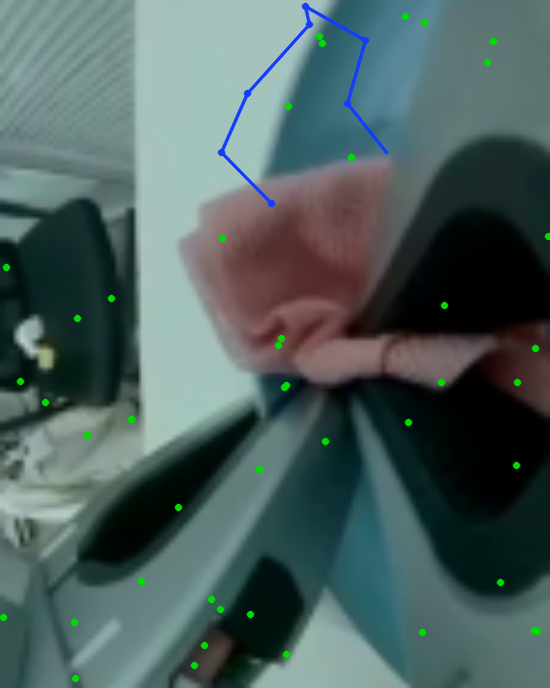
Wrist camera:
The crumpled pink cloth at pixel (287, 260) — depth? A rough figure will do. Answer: Roughly 11 cm from the viewpoint.
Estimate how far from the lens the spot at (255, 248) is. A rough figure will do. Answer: It's about 11 cm away.
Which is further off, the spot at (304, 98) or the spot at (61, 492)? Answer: It would be the spot at (61, 492).
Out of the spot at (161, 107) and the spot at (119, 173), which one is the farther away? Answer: The farther one is the spot at (119, 173).
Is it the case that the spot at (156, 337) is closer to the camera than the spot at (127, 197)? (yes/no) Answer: Yes
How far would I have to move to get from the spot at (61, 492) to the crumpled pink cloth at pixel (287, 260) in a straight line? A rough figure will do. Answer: About 119 cm apart.
